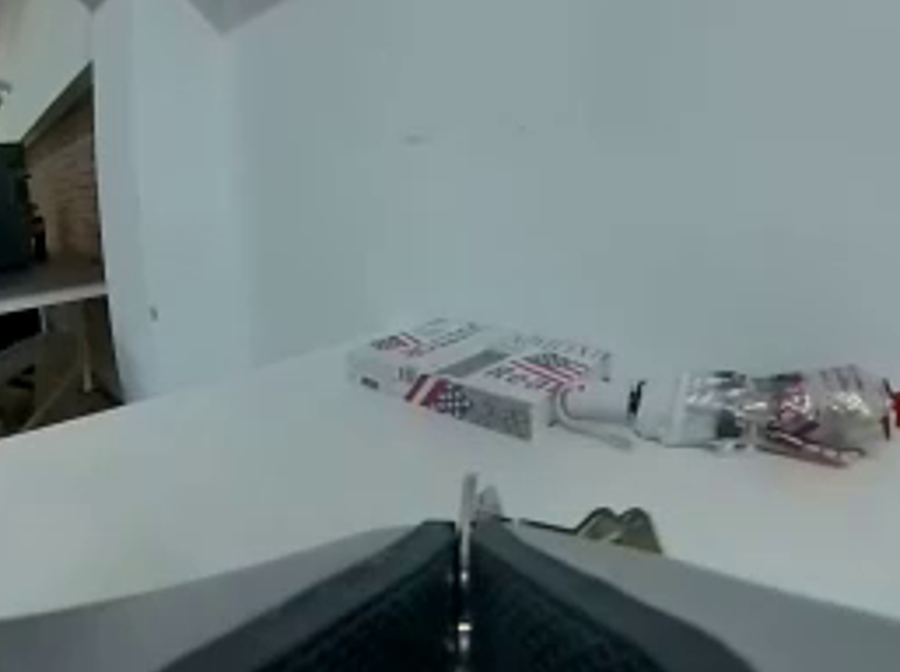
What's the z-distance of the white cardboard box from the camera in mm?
519
